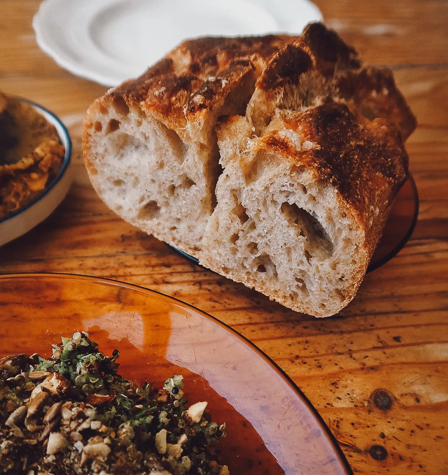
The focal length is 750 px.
I'm about to grab the loaf of bread located at (258, 161). How wide is it? A rough figure will do. Don't use digits.
Answer:
fifteen centimetres
Camera-to-loaf of bread located at (258, 161) range? A rough figure will do. Don't use digits.
Answer:
thirty-four centimetres
Can you tell how far the amber glass plate located at (390, 232) is from the camera? A rough figure will do. Don't use digits.
Answer:
forty centimetres
